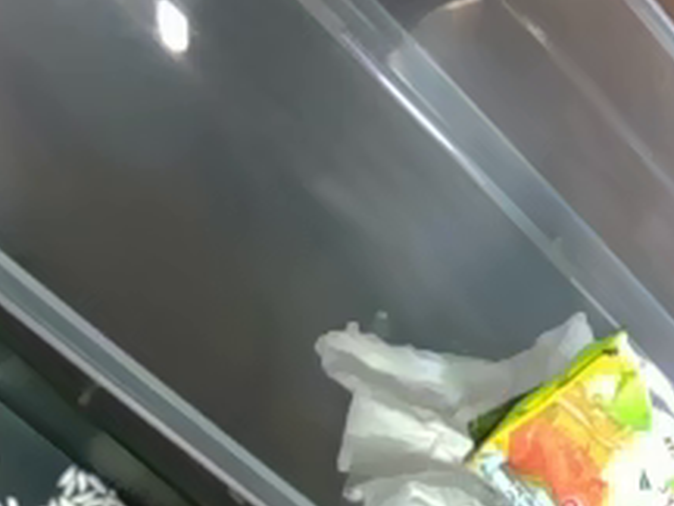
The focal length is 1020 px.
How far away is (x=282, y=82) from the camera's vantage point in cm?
29.3

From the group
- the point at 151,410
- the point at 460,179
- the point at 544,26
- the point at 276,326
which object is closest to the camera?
the point at 544,26

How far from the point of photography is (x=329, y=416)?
28.6 cm

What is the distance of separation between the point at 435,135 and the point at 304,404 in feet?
0.295

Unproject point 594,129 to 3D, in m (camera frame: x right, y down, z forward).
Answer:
(0.071, -0.034, 0.278)

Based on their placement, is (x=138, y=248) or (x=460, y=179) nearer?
(x=138, y=248)

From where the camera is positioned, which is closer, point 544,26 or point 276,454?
point 544,26

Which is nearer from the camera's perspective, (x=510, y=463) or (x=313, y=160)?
(x=510, y=463)

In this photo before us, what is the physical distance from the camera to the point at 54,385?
26.0 centimetres

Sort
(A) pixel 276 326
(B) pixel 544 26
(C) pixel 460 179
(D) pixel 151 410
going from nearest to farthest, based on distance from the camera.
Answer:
(B) pixel 544 26
(D) pixel 151 410
(A) pixel 276 326
(C) pixel 460 179

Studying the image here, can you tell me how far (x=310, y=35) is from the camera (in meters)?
0.297

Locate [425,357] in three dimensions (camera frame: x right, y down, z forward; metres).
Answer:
(0.025, 0.029, 0.282)

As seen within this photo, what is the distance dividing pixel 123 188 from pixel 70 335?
0.137 feet

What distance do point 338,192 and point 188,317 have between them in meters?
0.057

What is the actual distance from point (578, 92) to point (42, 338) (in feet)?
0.504

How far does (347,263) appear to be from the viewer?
0.295 meters

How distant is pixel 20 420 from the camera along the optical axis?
0.257 m

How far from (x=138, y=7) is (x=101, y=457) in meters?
0.118

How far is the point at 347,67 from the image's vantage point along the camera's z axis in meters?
0.300

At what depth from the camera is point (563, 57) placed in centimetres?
24.4

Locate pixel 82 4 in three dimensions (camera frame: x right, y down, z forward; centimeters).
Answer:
(-6.5, -6.3, 27.3)

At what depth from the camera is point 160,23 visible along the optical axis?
0.281m

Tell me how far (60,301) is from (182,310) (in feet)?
0.102
